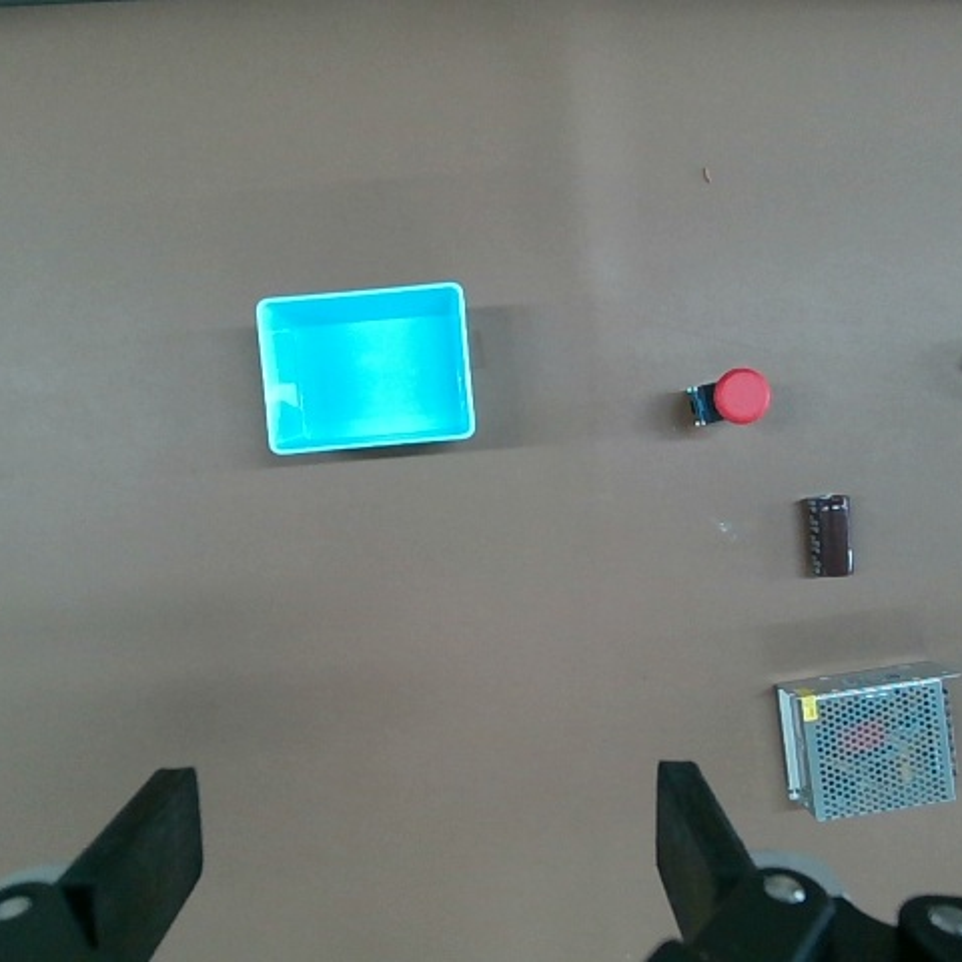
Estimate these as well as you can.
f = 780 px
How far in front of the end effector tip, along its axis, is the red button seen at [740, 397]?
377 mm
Compute the x-y correction (gripper frame, no approach) needed to point the gripper at the red button seen at [740, 397].
right by 187 mm and up by 93 mm
